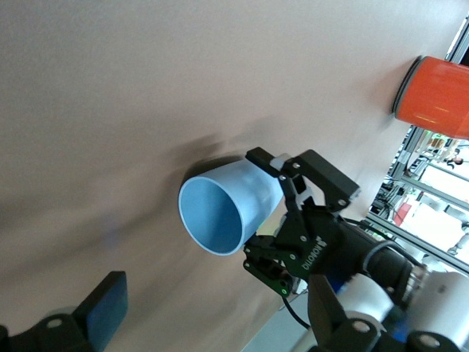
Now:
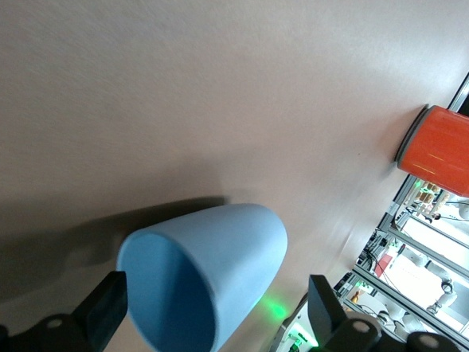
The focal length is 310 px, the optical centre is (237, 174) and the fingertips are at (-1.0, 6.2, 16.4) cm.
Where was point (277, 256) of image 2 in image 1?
[278, 192]
